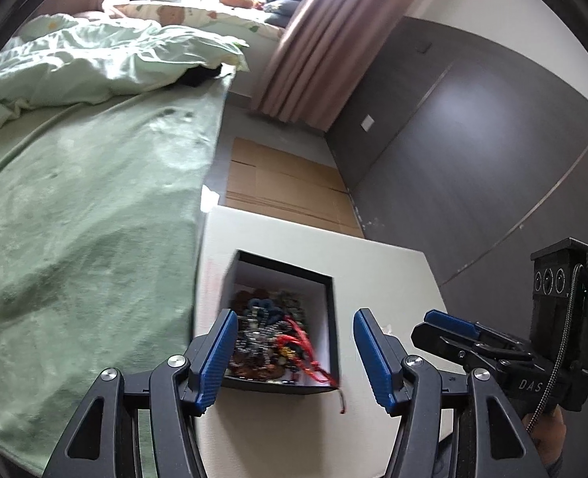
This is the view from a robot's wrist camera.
How far is the spot at (112, 132) from where the picture was taken?
Answer:
0.313 metres
Is distance camera to the spot at (292, 87) smaller than 2 metres? Return a boolean.
Answer:
True
Work out how far the spot at (461, 339) is from the camera's viewpoint.
Answer:
0.120 metres
So how far away from us is the spot at (336, 141) in this picture?
Answer:
1.611 metres
If you stretched a string from the spot at (112, 132) straight to the spot at (292, 87), how long would it be?
Answer:
1.354 metres
